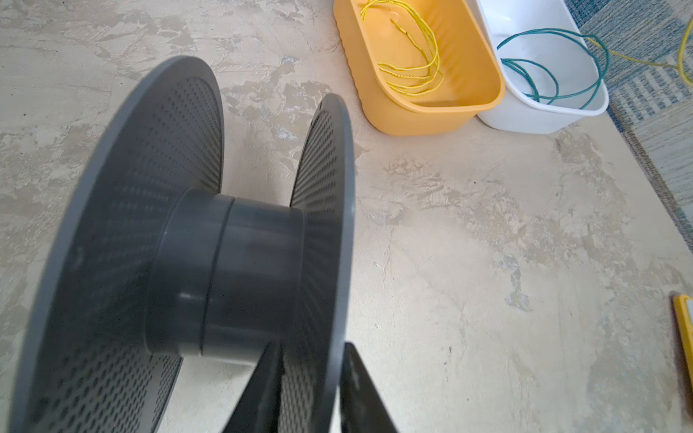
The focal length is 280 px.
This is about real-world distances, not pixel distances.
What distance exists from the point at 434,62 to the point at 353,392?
0.425 m

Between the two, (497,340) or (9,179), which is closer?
(9,179)

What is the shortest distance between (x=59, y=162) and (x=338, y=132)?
0.932ft

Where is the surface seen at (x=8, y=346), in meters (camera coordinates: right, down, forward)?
(-0.246, 0.090, 0.182)

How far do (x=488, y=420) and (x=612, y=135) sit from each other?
0.459 meters

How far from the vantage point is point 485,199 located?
369mm

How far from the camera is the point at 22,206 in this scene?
8.07 inches

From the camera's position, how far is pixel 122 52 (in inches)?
10.67

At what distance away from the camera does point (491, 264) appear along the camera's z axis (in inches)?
13.48

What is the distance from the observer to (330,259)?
8.6cm

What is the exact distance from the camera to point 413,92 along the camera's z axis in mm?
384

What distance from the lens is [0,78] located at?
224 millimetres

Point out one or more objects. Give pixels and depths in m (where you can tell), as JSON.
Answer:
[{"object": "black perforated spool", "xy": [230, 269], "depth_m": 0.108}, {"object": "loose yellow strand", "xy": [684, 41]}]

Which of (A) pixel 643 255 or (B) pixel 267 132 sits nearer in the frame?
(B) pixel 267 132

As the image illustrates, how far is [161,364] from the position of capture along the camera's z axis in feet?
0.391

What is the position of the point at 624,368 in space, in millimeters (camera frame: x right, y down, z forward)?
(295, 151, 357)

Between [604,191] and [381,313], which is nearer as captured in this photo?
[381,313]

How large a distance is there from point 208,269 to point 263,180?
188 millimetres
